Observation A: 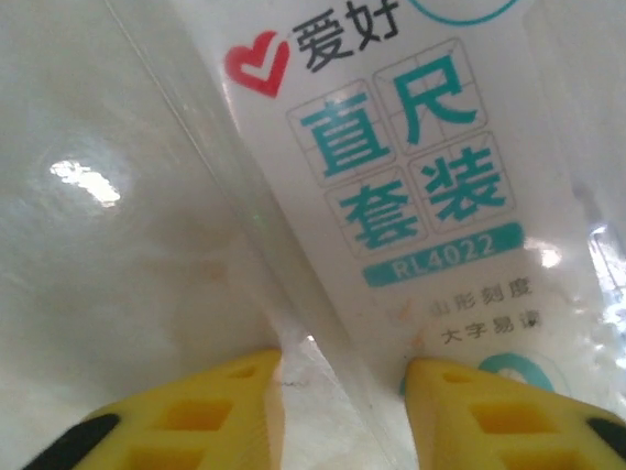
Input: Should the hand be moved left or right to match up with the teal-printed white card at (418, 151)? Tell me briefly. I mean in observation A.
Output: Right, judging by the image.
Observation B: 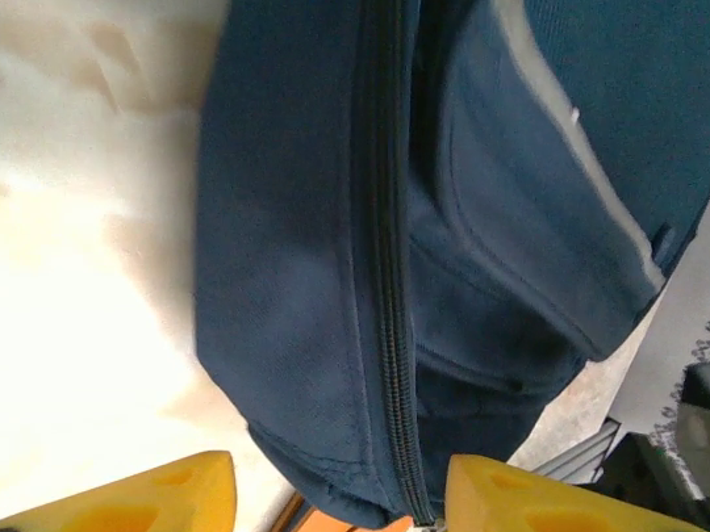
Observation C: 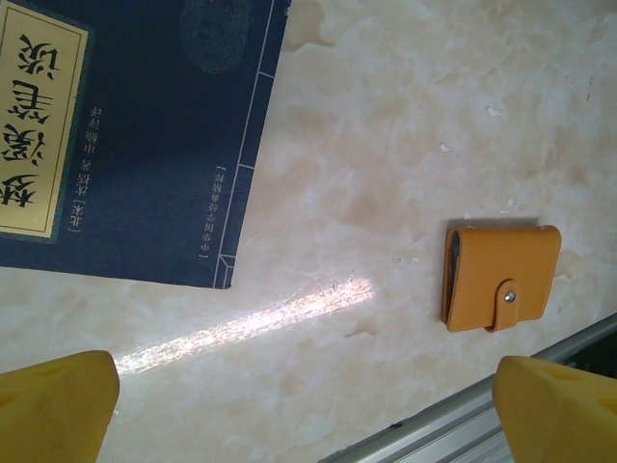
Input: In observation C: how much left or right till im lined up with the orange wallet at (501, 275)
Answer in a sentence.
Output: That's 0.148 metres right.
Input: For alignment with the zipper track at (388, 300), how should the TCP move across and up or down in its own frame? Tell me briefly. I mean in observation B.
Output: Roughly 0.010 metres right and 0.020 metres up.
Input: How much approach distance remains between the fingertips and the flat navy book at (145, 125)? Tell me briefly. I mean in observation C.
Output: Roughly 0.112 metres ahead of the tips.
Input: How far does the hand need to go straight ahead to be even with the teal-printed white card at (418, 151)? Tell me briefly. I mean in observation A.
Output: Close to 0.006 metres.
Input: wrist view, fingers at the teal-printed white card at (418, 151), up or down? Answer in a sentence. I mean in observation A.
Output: Nudge it up.
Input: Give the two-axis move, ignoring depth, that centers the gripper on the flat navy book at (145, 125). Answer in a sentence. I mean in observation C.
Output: 0.076 metres left and 0.040 metres up should do it.
